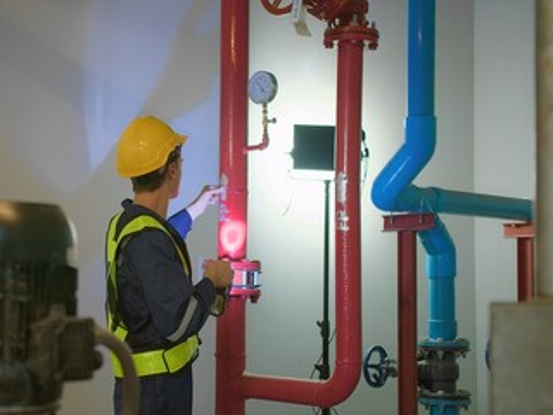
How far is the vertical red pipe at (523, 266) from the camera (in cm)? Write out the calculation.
Endpoints: (519, 222), (519, 301)
Physical span ~ 32.8 cm
Apparent span = 301 - 222 = 79 px
Focal length ~ 780 px
Depth = focal length * physical span / apparent span = 780 * 32.8 / 79 = 323.8 cm
